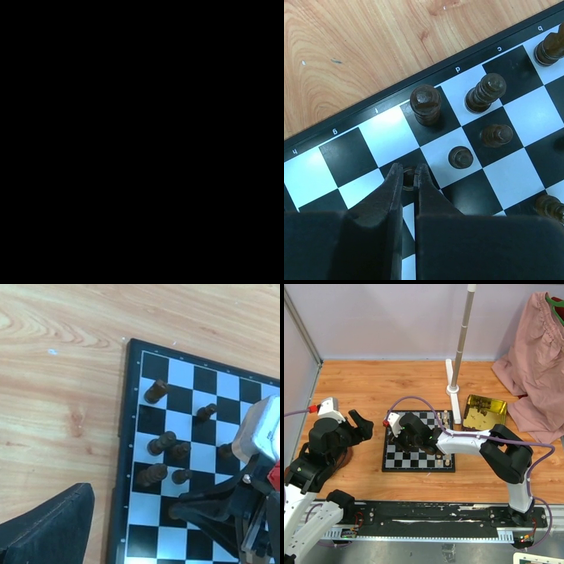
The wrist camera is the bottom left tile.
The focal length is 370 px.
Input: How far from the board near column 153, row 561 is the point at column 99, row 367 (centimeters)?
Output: 21.2 centimeters
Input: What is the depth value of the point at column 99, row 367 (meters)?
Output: 0.419 meters
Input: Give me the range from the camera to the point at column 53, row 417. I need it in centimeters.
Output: 38.6 centimeters
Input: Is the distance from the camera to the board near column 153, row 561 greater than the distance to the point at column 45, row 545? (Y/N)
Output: Y
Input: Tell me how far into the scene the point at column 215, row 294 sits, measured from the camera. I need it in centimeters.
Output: 50.6 centimeters
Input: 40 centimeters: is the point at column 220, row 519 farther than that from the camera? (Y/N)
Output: N
